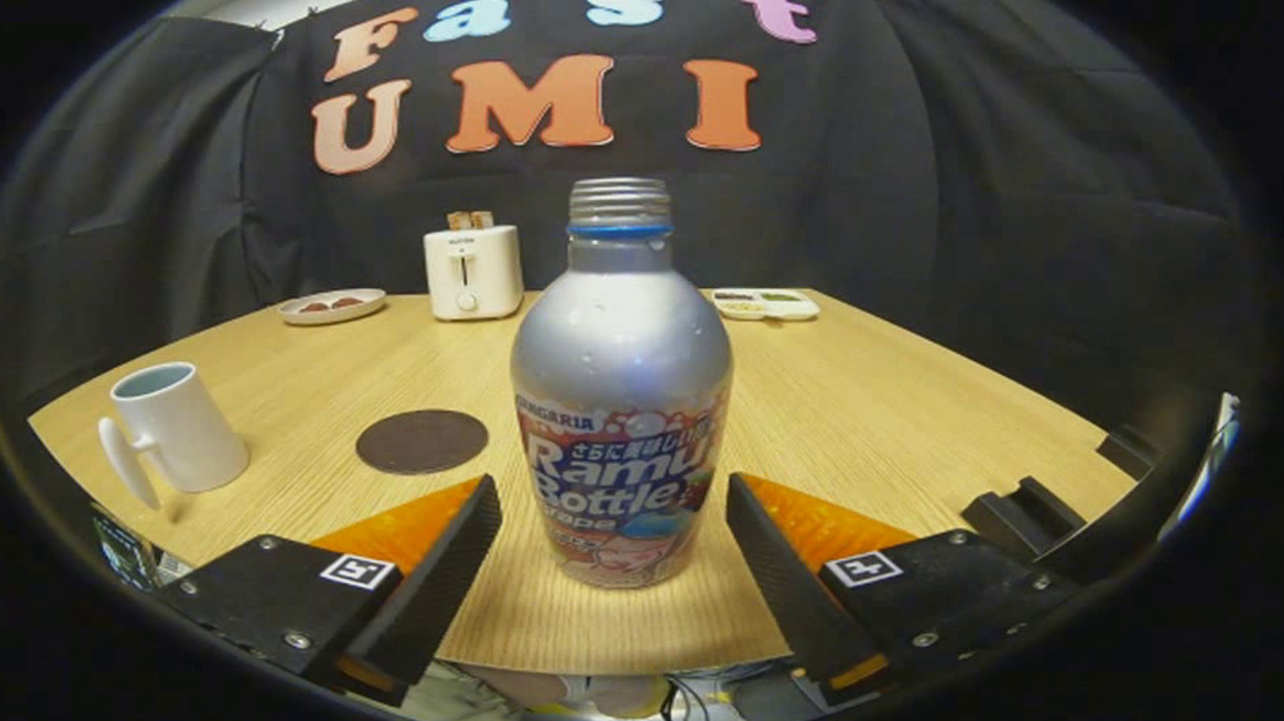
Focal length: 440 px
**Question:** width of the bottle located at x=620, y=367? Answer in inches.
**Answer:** Around 2.3 in across.

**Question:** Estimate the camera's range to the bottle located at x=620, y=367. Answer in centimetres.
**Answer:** The bottle located at x=620, y=367 sits about 10.6 cm away.

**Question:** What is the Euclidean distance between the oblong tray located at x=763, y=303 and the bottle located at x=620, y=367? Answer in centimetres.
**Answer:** Approximately 54.0 cm.

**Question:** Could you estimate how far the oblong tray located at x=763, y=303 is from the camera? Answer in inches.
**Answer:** Looks like 23.4 in.

